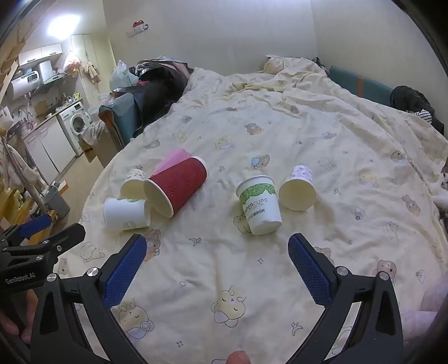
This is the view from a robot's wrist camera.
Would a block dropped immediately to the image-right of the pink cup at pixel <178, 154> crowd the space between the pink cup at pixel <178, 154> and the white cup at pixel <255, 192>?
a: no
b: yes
b: yes

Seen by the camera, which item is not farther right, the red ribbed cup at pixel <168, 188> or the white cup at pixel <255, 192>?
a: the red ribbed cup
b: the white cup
a: the red ribbed cup

